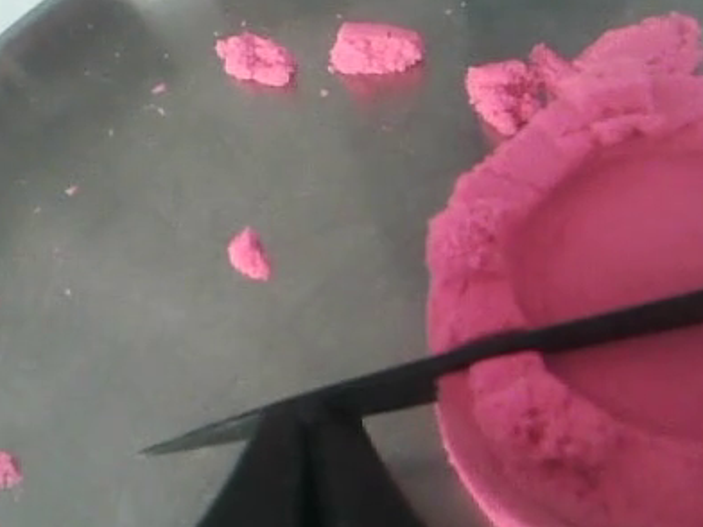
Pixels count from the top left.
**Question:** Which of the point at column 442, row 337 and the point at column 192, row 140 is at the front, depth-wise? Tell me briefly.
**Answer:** The point at column 442, row 337 is closest.

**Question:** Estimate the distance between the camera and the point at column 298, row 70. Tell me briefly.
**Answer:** Depth: 6.4 inches.

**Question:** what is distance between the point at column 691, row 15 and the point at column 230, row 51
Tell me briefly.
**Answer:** Around 3.2 inches, point to point.

